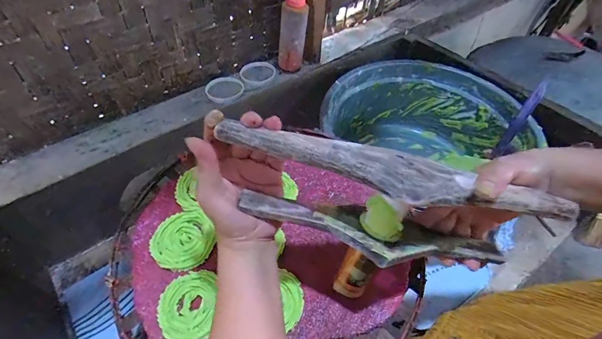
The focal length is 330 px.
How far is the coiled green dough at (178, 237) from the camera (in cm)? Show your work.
Opposite edges: (149, 241), (215, 241)
True size ≈ 8.4 cm
Apparent size = 215 − 149 = 66 px
Depth = focal length × true size ÷ apparent size = 330 × 8.4 ÷ 66 = 42.0 cm
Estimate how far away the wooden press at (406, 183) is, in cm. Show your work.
Opposite edges: (228, 120), (575, 218)
True size ≈ 32.3 cm
Apparent size = √((575 − 228)² + (218 − 120)²) = 361 px
Depth = focal length × true size ÷ apparent size = 330 × 32.3 ÷ 361 = 29.5 cm
